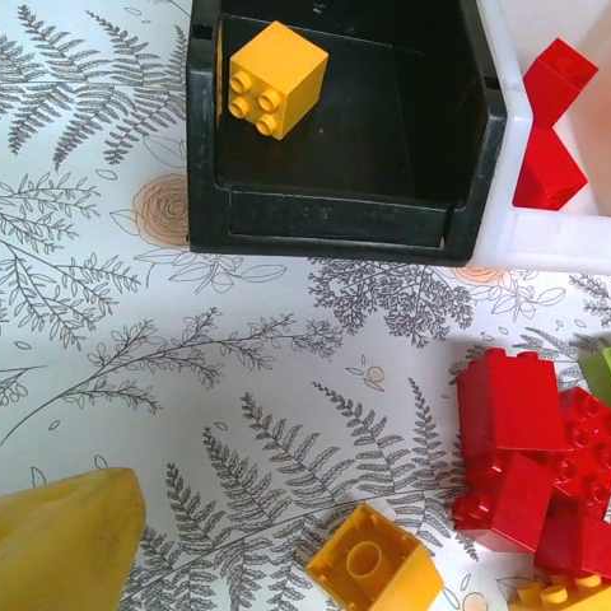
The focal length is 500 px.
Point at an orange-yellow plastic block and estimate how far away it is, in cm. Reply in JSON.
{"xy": [372, 567], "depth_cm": 17.0}
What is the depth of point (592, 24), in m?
0.307
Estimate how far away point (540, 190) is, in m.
0.249
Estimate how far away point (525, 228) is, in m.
0.223
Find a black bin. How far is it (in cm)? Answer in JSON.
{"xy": [381, 175], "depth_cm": 26.4}
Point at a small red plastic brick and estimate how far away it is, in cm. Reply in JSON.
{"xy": [503, 509], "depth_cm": 17.9}
